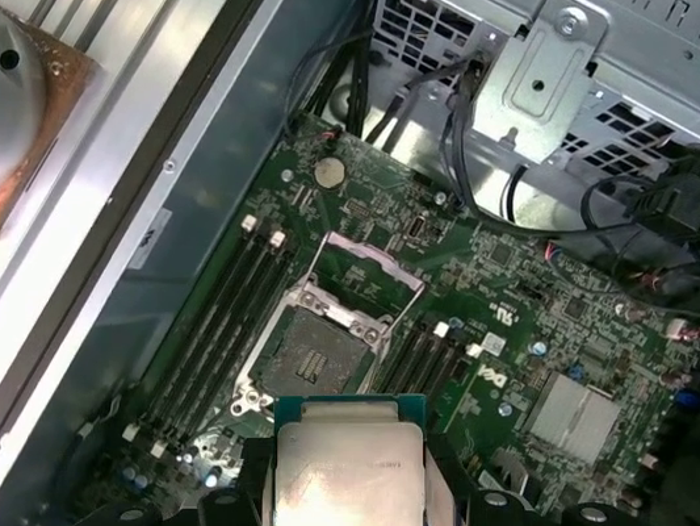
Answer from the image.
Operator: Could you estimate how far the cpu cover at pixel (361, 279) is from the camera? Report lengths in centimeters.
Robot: 33.7
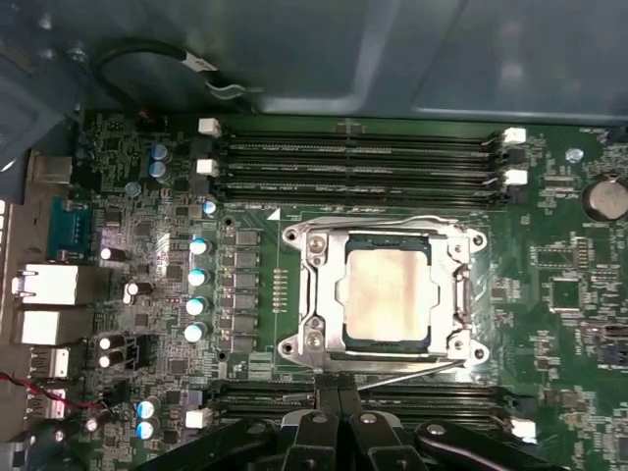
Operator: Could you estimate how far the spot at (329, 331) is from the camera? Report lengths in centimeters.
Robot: 18.5
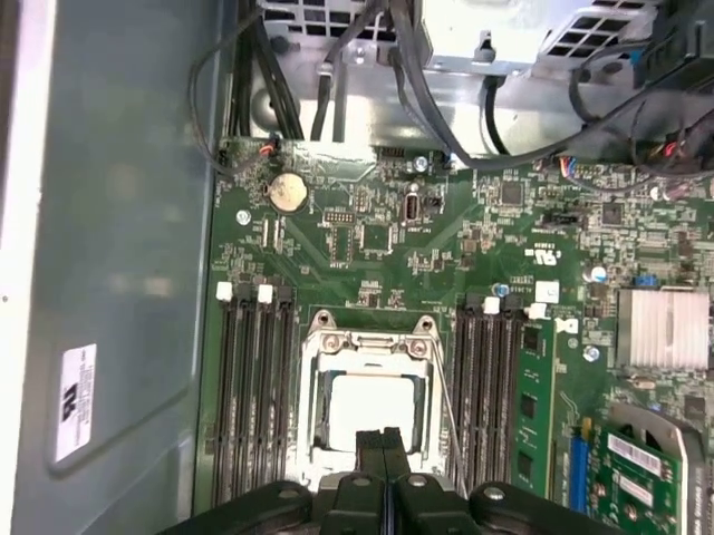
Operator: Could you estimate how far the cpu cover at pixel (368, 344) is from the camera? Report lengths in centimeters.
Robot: 23.2
